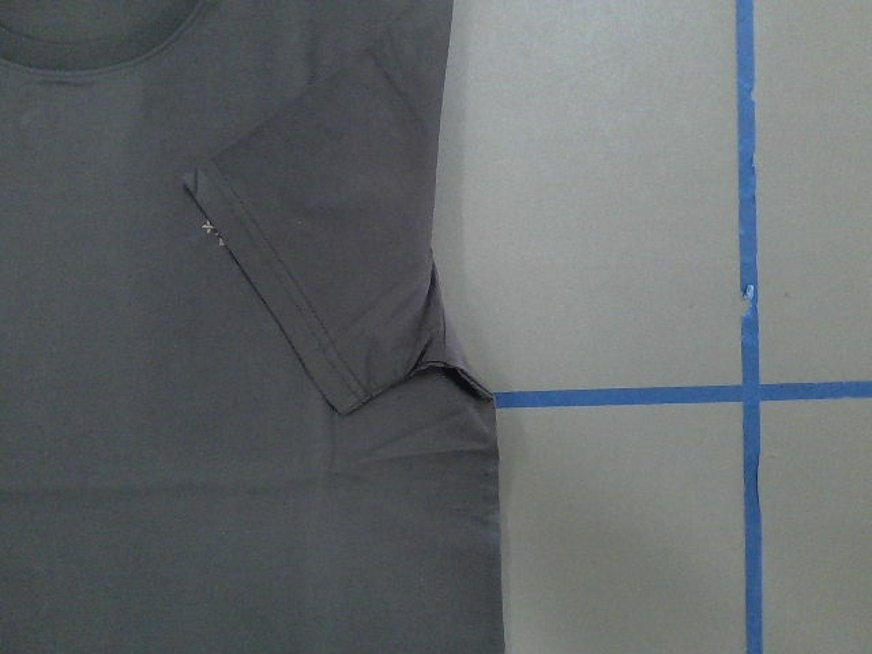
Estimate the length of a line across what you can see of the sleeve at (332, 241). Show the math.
Real size ≈ 19.8 cm
Edge pixels: (316, 81), (350, 411)
Apparent size = √((350 - 316)² + (411 - 81)²) = 332 px
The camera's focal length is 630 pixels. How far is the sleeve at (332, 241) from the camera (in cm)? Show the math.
Depth = focal length · real size / apparent size = 630 · 19.8 / 332 = 37.6 cm
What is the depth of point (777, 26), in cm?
36.5
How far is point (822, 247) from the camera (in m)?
0.37
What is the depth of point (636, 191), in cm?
37.1
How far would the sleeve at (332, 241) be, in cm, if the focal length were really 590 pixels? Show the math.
Depth = focal length · real size / apparent size = 590 · 19.8 / 332 = 35.2 cm
